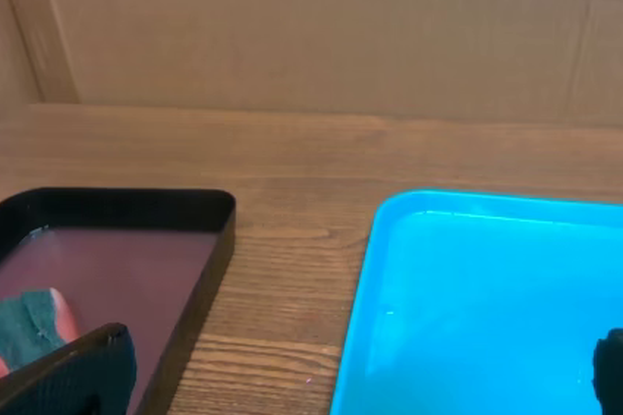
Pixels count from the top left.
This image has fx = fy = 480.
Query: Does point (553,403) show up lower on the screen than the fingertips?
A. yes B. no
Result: A
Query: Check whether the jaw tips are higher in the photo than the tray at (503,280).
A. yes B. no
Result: B
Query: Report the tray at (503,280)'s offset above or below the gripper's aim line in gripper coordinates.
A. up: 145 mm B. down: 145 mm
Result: B
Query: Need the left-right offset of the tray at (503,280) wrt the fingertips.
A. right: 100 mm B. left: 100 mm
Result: A
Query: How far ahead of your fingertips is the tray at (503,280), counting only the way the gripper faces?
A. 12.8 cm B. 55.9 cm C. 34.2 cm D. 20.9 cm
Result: D
